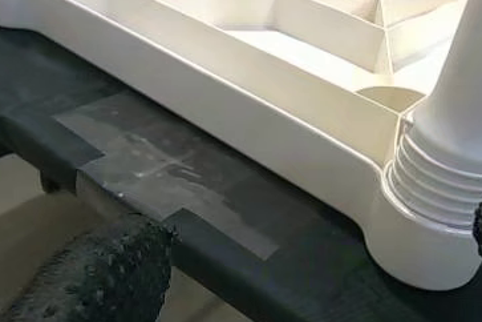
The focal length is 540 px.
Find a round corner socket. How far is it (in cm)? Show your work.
Position in the image: (430, 254)
Opposite edges: (371, 213), (469, 278)
Size in pixels = sqrt((469 - 371)**2 + (278 - 213)**2) = 118 px
True size ~ 4.6 cm
Depth = focal length * true size / size in pixels = 540 * 4.6 / 118 = 21.1 cm
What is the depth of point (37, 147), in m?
0.269
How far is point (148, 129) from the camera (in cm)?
28.1
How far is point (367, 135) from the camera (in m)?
0.251
